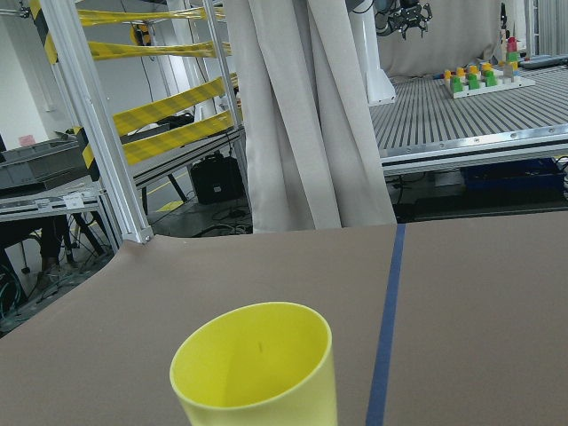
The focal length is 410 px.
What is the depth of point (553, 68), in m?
1.89
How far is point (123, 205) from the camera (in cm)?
59.7
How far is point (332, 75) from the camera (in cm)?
96.9
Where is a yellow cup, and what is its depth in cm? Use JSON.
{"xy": [255, 367], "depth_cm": 22.3}
